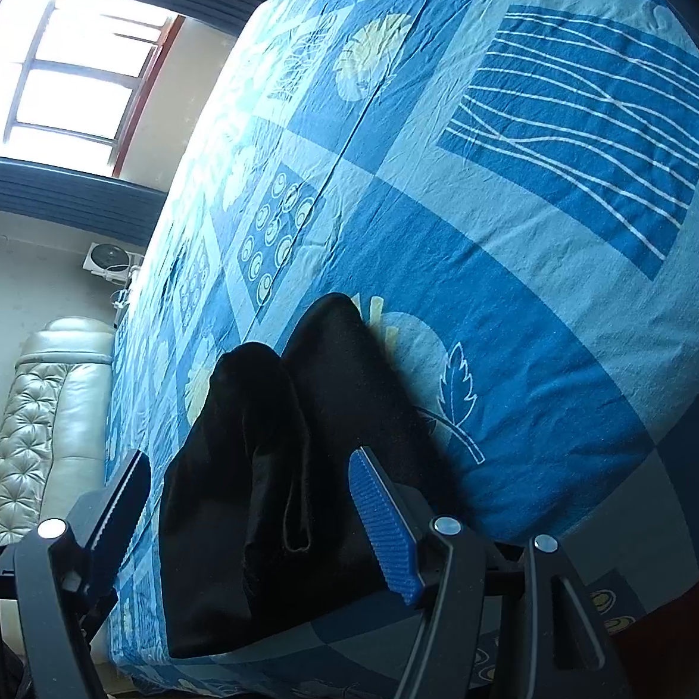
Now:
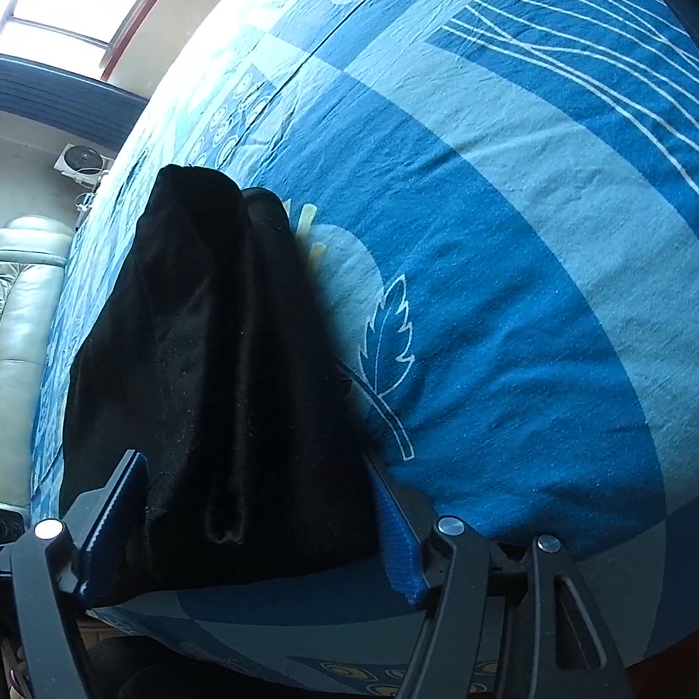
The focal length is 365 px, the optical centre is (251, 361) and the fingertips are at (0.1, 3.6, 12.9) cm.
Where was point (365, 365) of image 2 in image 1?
[444, 408]
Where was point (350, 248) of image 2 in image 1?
[417, 328]
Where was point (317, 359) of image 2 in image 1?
[402, 412]
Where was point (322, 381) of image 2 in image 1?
[409, 427]
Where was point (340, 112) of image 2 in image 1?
[383, 215]
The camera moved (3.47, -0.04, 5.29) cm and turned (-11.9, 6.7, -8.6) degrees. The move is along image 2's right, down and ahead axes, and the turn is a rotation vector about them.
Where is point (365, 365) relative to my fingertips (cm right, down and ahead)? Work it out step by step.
Match in image 1: (444, 408)
Lens distortion: too large to triangulate
Depth by eye ≈ 11.5 cm
Right of the camera = (x − centre x) × depth / focal length = (365 − 251) × 11.5 / 365 = 3.6 cm
Down from the camera = (y − centre y) × depth / focal length = (365 − 361) × 11.5 / 365 = 0.1 cm
From the fingertips = (right, down, depth) − fingertips = (3.6, 0.1, 11.5) − (0.1, 3.6, 12.9) = (3.5, -3.5, -1.4) cm
Between the fingers? no
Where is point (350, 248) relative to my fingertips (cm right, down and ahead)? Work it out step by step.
Match in image 1: (417, 328)
Lens distortion: too large to triangulate
Depth by eye ≈ 13.1 cm
Right of the camera ≈ 3.8 cm
Down from the camera ≈ -4.3 cm
From the fingertips = (right, down, depth) − fingertips = (3.8, -4.3, 13.1) − (0.1, 3.6, 12.9) = (3.7, -7.9, 0.2) cm
Between the fingers? no
